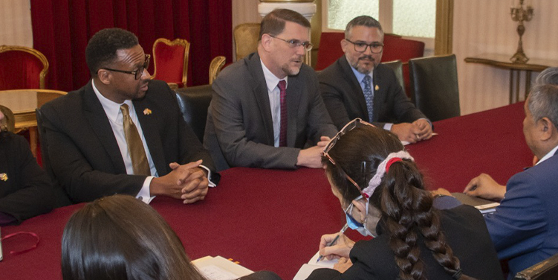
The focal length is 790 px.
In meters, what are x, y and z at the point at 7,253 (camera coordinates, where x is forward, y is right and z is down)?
(2.36, -0.79, 0.33)

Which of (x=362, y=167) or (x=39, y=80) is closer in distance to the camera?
(x=362, y=167)

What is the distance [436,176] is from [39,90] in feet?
12.0

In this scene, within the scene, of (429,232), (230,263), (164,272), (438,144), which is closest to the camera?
(164,272)

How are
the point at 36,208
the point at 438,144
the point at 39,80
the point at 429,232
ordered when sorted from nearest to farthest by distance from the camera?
the point at 429,232 < the point at 36,208 < the point at 438,144 < the point at 39,80

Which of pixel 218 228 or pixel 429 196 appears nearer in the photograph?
pixel 429 196

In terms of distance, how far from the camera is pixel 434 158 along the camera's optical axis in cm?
331

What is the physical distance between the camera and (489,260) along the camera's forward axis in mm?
1784

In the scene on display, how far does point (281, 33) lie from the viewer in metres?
3.64

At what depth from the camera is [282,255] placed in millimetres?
2296

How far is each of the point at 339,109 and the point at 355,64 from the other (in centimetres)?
29

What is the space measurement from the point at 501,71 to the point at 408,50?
0.79 meters

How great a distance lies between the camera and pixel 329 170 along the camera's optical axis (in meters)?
1.96

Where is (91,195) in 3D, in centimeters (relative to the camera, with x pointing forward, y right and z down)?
(301, -70, 21)

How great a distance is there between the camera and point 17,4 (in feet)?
22.5

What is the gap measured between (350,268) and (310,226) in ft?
2.62

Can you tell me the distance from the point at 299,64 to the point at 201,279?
96.0 inches

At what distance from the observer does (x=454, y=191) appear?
285 centimetres

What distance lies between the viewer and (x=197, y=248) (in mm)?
2360

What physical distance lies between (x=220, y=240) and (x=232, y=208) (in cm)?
30

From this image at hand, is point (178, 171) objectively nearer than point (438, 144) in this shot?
Yes

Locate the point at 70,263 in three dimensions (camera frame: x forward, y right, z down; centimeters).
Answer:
(135, -35, 21)

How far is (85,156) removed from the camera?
10.2ft
